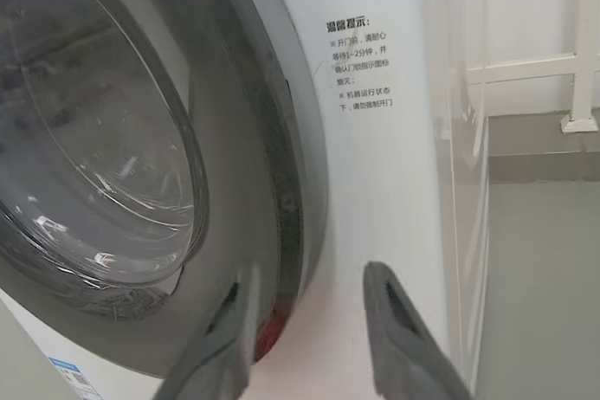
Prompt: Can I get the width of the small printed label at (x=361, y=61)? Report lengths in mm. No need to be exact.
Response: 37

